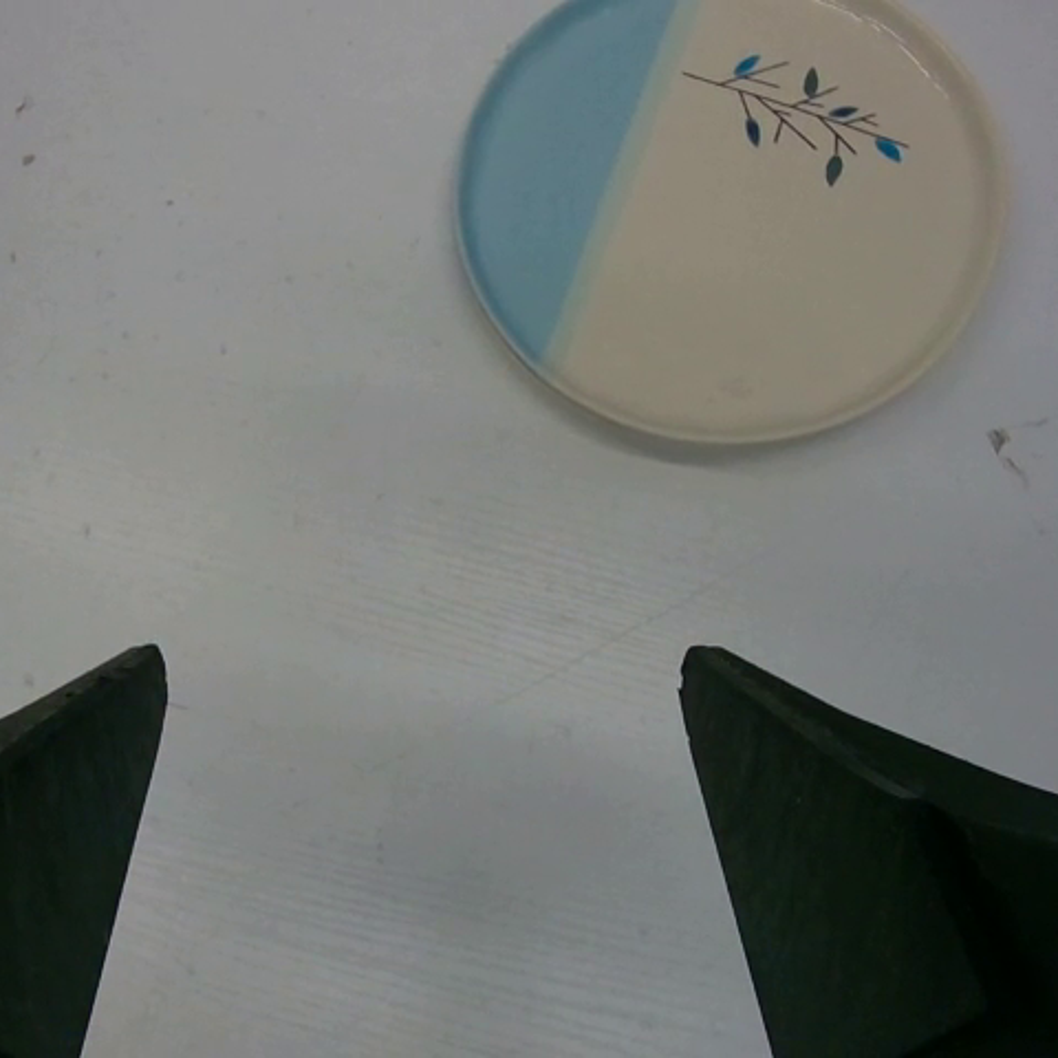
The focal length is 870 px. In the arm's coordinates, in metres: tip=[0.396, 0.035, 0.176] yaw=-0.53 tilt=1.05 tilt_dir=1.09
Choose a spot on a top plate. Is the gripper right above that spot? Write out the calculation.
Top plate: at (735, 203)
Where the gripper would land: (461, 695)
Gap right in the image ≈ 0.117 m
Gap up in the image ≈ 0.196 m
Image right, in the arm's axes = (cos(yaw), sin(yaw)) = (cos(-0.53), sin(-0.53)) = (0.863, -0.506)
Image up, in the arm's axes = (-sin(yaw), cos(yaw)) = (0.506, 0.863)
Move = gap right × image right + gap up × image up = 0.117 × (0.863, -0.506) + 0.196 × (0.506, 0.863) = (0.200, 0.110) m
Target = tip + move = (0.396, 0.035) + (0.200, 0.110) = (0.596, 0.145) m
Length of the move = √(0.200² + 0.110²) = 0.228 m
Lined up (within 0.02 m)? 0.228 ≥ 0.02, so no
